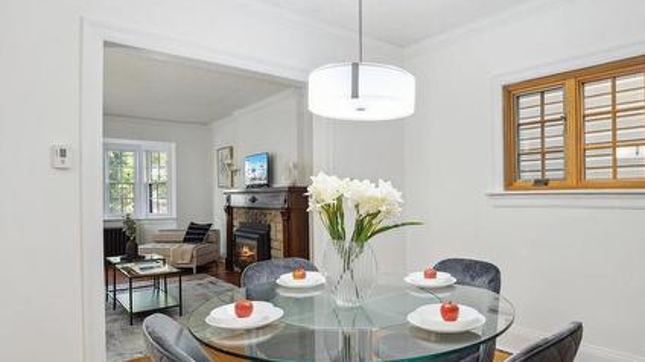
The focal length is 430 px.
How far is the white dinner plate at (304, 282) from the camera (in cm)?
207.8
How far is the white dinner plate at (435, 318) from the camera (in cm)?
146.5
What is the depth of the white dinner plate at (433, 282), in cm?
209.2
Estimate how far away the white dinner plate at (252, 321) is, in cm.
150.6
